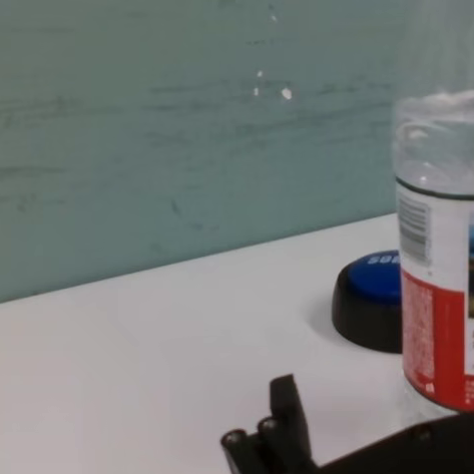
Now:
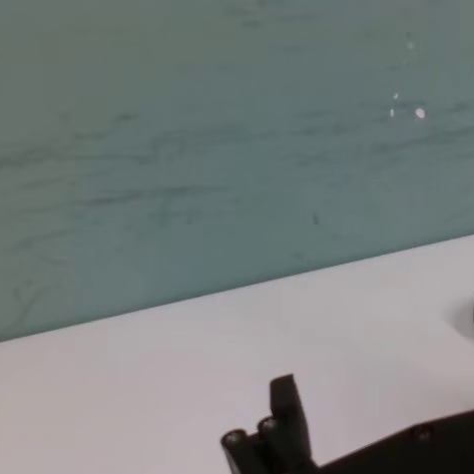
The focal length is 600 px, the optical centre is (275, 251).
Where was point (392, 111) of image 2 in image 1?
[256, 90]
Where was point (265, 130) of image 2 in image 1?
[110, 105]
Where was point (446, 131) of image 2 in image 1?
[314, 116]
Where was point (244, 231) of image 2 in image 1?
[89, 220]
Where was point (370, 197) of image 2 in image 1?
[234, 185]
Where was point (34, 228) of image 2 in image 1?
out of view
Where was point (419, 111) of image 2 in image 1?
[285, 92]
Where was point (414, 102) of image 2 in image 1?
[279, 82]
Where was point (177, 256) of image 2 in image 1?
[8, 248]
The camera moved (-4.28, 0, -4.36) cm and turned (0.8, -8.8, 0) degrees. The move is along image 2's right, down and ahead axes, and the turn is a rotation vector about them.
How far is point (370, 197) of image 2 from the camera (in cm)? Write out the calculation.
Same point in image 1: (234, 185)
Lens distortion: small
Corrected for the turn = (234, 185) rotated by (-0.8, 8.8, 0) degrees = (326, 193)
Parallax in x = 326 - 370 = -44 px
Pixels from centre = 326 - 275 = 51 px
Depth = (focal length × move right - pixels from centre × move ahead) / parallax = (600 × (-4.28) - 51 × (-4.36)) / (-44) = (-2568 - (-222.36)) / (-44) = -2345.64 / (-44) = 53.3 cm
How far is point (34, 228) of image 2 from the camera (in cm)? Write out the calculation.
Same point in image 1: out of view, so can't triangulate
Depth by eye ≈ 48.6 cm
